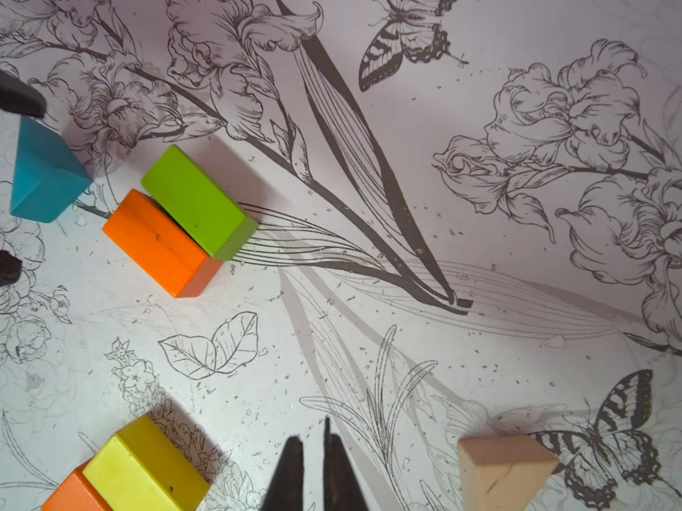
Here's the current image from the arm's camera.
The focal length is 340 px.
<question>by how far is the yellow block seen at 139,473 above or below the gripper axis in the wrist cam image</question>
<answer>down by 88mm</answer>
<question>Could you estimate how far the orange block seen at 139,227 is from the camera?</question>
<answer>193mm</answer>
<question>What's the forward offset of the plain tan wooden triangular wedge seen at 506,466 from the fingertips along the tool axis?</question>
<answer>46mm</answer>
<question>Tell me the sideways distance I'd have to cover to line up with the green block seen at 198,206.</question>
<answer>left by 65mm</answer>
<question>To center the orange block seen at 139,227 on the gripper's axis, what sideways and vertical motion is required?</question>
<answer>left by 100mm / up by 20mm</answer>
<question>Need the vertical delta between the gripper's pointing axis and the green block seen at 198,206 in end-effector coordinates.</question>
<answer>up by 31mm</answer>
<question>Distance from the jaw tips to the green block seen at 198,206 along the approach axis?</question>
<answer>121mm</answer>
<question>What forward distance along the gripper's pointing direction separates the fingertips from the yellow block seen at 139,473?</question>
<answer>53mm</answer>
